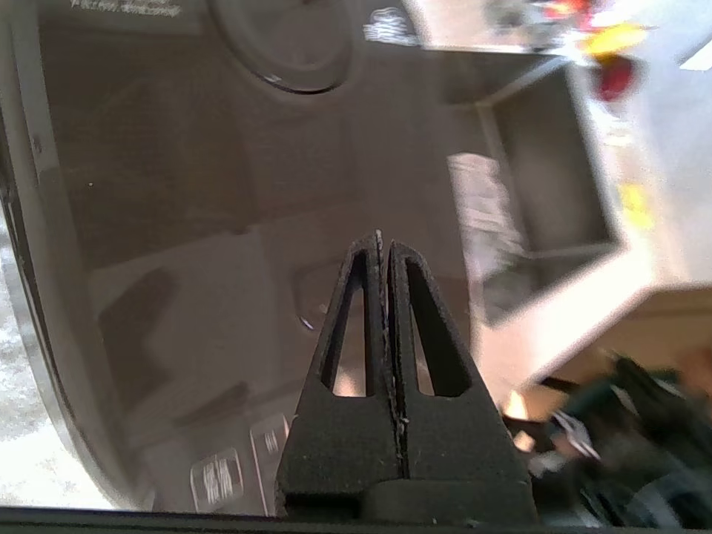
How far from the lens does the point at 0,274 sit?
28.0 centimetres

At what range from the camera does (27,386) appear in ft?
0.921

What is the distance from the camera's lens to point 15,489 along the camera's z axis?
10.74 inches

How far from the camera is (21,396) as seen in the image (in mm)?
279
